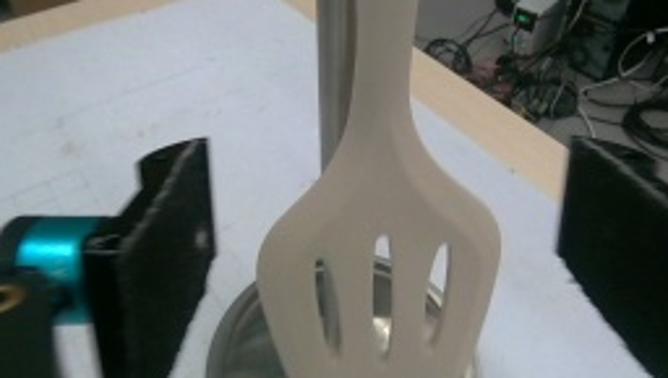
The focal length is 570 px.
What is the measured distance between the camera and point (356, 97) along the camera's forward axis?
0.157 meters

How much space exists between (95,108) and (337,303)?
360mm

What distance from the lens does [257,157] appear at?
0.431m

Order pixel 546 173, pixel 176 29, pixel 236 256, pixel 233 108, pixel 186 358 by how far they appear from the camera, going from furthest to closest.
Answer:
pixel 176 29, pixel 233 108, pixel 546 173, pixel 236 256, pixel 186 358

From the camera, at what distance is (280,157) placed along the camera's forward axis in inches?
16.95

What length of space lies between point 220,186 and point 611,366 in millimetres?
271

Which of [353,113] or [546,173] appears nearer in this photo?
[353,113]

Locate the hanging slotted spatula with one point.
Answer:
(377, 275)

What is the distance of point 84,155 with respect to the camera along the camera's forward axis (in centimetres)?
43.3

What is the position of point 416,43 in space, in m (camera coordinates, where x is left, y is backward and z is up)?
(-0.255, -1.739, 0.454)

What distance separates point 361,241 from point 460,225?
0.108ft

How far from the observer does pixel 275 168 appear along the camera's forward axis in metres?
0.423

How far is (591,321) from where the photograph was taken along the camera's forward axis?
33.4 cm

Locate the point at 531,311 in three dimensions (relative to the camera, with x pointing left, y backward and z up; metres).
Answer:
(-0.116, -0.340, -0.072)

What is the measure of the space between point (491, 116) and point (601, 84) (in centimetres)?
124.8

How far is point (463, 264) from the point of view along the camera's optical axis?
19.4 centimetres

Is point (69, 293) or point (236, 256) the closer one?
point (69, 293)

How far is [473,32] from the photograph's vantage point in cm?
177.6
